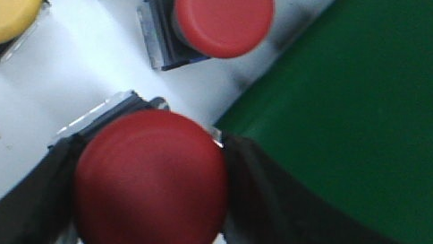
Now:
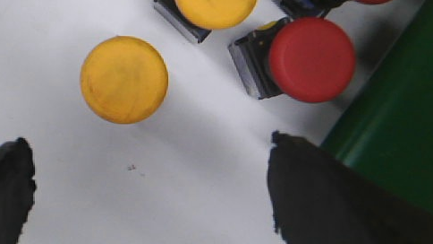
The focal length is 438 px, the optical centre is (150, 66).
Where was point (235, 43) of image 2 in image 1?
[145, 0]
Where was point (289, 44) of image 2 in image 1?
out of view
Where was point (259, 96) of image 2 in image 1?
[163, 65]
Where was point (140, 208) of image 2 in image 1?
out of view
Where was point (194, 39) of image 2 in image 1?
out of view
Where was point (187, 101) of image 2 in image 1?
[79, 64]
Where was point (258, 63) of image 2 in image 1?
[166, 18]
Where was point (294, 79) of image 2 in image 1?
[204, 23]
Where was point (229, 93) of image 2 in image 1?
[131, 63]
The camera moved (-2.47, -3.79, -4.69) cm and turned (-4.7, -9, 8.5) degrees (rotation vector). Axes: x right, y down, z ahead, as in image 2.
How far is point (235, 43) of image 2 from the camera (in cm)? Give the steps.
Same point in image 1: (145, 0)
Lens distortion: small
Without the rotation = (145, 0) rotated by (4.7, 9, -8.5) degrees = (202, -42)
Disparity in y = -42 − 43 = -85 px
Pixels from centre = -42 − 66 = -108 px
Depth = (focal length × move down − pixels from centre × move ahead) / disparity = (438 × (-3.79) − (-108) × (-4.69)) / (-85) = (-1660.02 − 506.52) / (-85) = -2166.54 / (-85) = 25.5 cm
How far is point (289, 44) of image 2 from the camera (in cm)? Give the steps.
Same point in image 1: out of view, so can't triangulate
Estimated depth ≈ 19.7 cm
